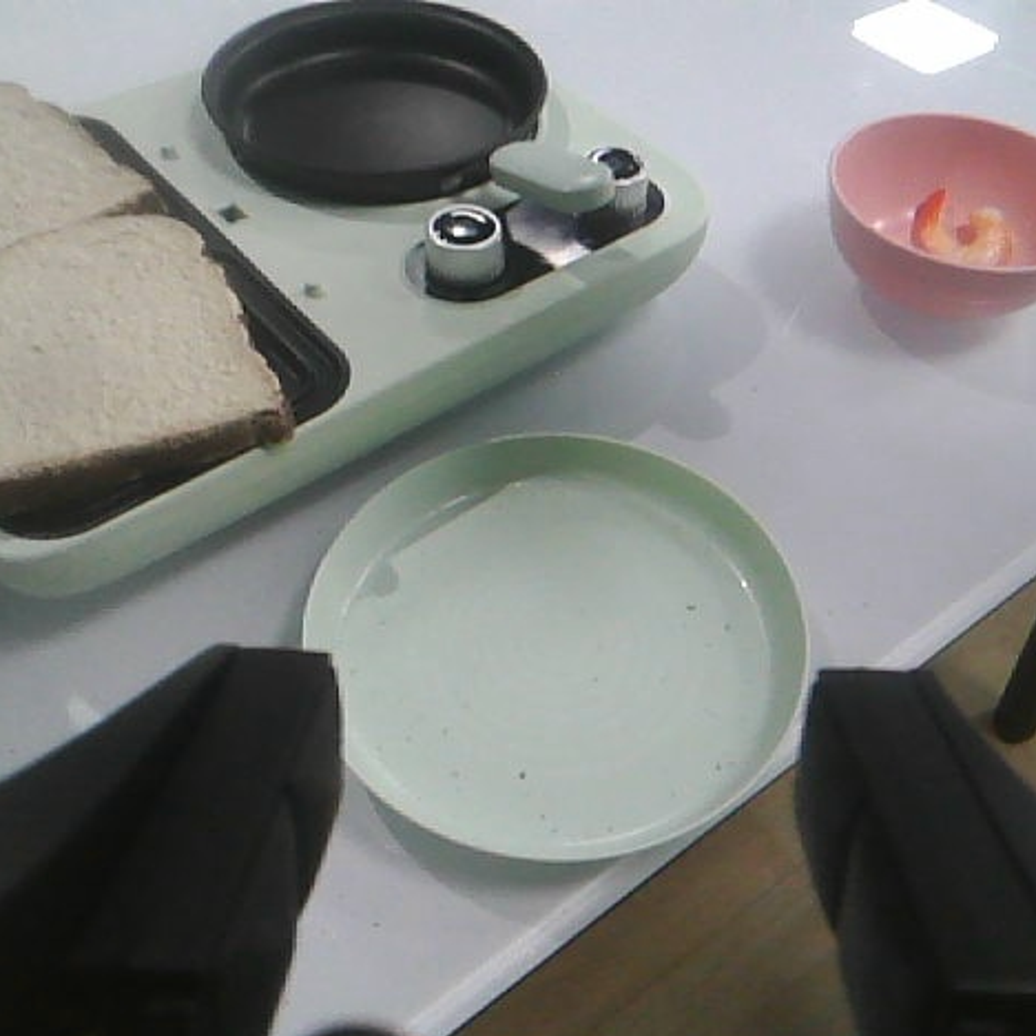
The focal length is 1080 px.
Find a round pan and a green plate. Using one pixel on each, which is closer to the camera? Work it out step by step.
Round pan: pixel (355, 100), depth ≈ 56.2 cm
Green plate: pixel (563, 629), depth ≈ 41.5 cm
Depths: 41.5 < 56.2
Answer: green plate
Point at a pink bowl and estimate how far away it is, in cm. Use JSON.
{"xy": [990, 164], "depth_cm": 57.8}
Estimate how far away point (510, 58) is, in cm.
56.4
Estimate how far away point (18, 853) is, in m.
0.073
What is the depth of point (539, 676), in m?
0.401
